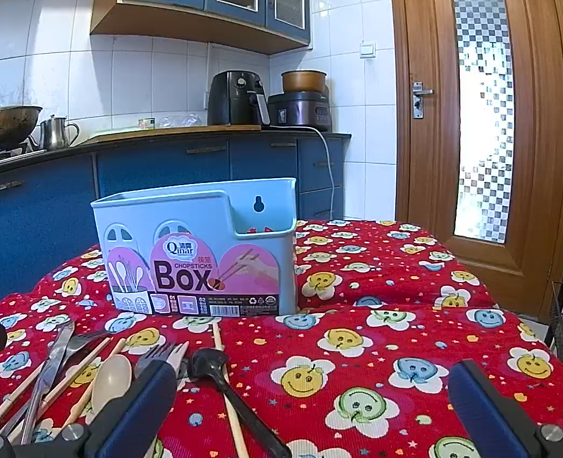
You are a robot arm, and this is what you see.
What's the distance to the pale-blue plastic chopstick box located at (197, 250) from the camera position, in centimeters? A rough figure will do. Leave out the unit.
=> 26
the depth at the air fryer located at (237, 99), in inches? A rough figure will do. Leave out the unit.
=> 52
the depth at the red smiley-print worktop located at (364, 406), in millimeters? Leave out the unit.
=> 156
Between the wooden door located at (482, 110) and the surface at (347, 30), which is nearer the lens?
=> wooden door located at (482, 110)
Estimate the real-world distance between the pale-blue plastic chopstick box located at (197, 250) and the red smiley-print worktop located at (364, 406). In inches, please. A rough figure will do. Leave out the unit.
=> 7
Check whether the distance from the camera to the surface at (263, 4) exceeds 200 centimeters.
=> nope
